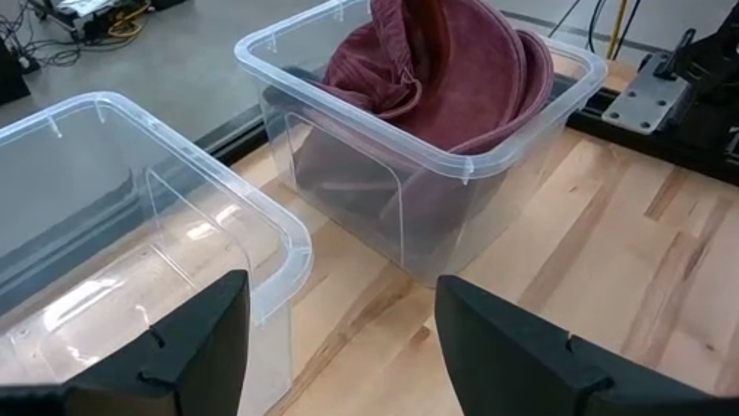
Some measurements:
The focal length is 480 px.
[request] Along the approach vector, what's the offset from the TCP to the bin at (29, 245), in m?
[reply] 0.260 m
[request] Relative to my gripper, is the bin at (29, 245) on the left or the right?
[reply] Left
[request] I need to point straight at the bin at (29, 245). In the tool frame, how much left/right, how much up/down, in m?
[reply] 0.240 m left, then 0.105 m down
